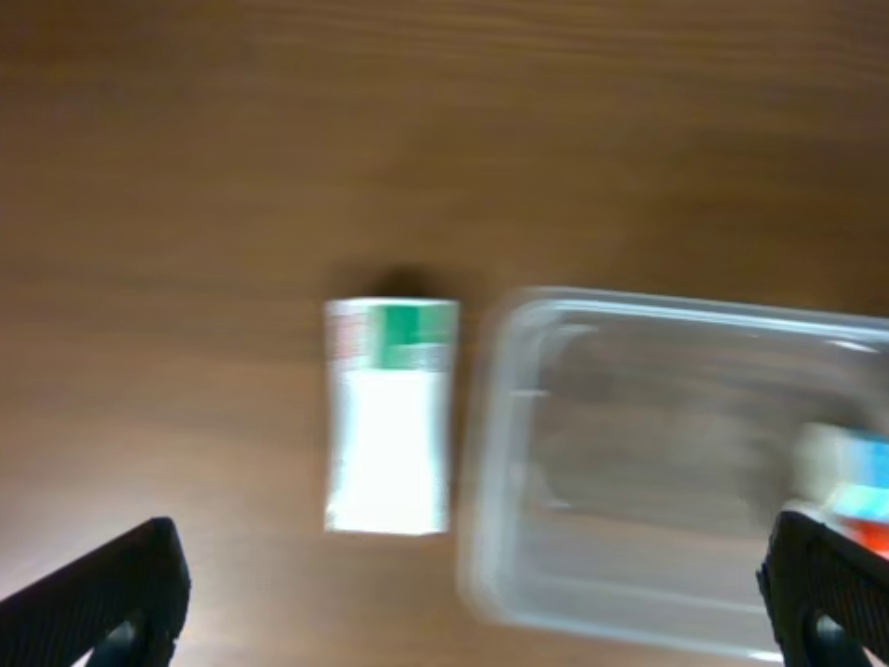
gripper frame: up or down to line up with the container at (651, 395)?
Move down.
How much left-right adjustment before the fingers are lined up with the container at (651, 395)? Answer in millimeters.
Probably 91 mm right.
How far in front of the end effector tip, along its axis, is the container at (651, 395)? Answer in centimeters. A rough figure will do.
20 cm from the fingertips.
